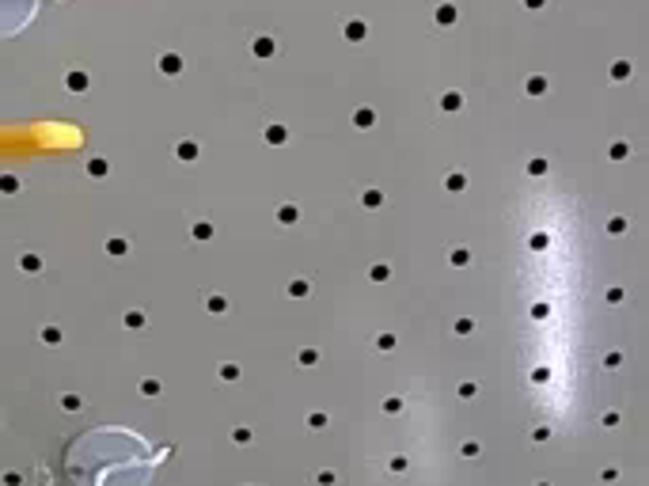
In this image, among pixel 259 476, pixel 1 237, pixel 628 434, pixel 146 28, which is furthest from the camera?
pixel 628 434

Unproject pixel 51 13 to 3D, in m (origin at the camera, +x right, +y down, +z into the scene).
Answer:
(-0.081, -0.068, 0.231)

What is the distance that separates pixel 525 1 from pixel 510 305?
11.1cm

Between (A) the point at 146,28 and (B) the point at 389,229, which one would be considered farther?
(B) the point at 389,229

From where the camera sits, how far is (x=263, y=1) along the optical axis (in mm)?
243

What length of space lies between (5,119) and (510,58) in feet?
0.528

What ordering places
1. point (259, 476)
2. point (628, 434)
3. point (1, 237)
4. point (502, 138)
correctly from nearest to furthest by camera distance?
point (1, 237)
point (502, 138)
point (259, 476)
point (628, 434)

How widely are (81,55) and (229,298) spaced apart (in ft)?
0.323

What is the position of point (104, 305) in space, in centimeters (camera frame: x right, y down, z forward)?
(-7.6, 2.1, 27.9)

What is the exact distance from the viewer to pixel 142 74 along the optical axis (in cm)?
24.5

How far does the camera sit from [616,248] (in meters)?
0.311

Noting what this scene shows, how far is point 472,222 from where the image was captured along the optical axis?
0.293m

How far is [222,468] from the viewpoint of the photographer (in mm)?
321

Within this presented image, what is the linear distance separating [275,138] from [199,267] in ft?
0.170

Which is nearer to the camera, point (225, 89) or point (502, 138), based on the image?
point (225, 89)

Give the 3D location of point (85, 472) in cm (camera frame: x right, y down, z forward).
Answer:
(-8.9, 8.5, 30.6)

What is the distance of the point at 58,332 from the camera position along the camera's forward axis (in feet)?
0.928

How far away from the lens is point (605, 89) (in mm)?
281

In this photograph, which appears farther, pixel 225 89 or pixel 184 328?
pixel 184 328

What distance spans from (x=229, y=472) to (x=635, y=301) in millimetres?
166

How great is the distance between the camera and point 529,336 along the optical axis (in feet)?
1.054

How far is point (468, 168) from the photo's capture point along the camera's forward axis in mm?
283

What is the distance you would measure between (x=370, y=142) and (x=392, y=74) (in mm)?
24
